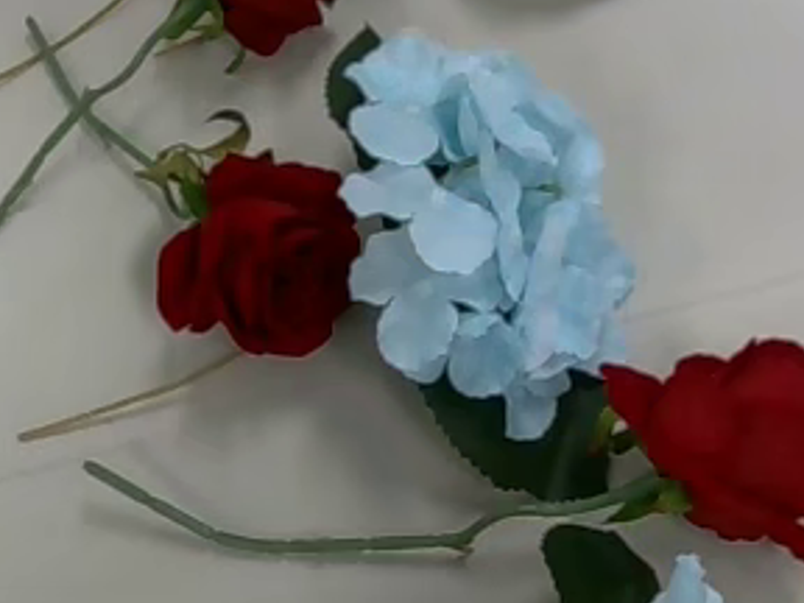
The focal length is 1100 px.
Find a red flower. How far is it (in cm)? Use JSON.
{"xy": [763, 436], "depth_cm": 37.1}
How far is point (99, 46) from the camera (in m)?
0.626
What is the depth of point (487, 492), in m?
0.451
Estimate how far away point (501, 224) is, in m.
0.413
